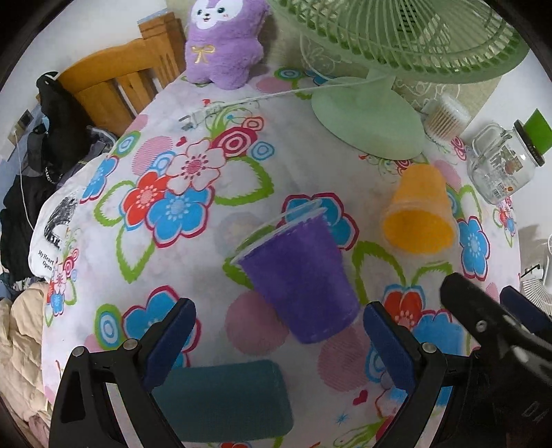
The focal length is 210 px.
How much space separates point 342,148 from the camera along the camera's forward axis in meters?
0.225

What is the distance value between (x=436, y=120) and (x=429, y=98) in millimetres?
69

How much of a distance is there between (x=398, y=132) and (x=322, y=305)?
24.2cm

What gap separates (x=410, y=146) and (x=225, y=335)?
0.306m

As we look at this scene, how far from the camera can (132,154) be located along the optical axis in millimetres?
226

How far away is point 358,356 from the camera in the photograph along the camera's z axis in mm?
157

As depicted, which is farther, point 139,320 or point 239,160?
point 239,160

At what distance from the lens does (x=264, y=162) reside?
0.712ft

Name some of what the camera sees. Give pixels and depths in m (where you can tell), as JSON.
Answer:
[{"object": "purple plush toy", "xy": [223, 41]}, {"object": "purple cup", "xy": [301, 276], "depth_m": 0.121}, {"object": "wooden chair", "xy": [114, 86]}, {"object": "orange cup", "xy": [419, 210], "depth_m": 0.132}, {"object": "dark teal cup", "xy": [224, 400], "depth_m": 0.103}]

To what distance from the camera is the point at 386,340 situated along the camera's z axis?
8.2cm

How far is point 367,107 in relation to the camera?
219mm

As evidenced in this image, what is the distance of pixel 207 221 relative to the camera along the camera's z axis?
0.641 ft

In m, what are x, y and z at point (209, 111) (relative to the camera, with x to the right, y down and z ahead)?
(-0.090, -0.171, 0.234)

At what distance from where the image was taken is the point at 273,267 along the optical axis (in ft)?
0.394

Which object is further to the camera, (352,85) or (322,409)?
(352,85)

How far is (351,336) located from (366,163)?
0.611 feet

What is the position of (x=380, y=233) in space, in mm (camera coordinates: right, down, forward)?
(101, -6, 193)

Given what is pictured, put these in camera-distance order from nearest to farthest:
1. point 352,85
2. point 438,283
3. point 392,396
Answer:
1. point 392,396
2. point 438,283
3. point 352,85
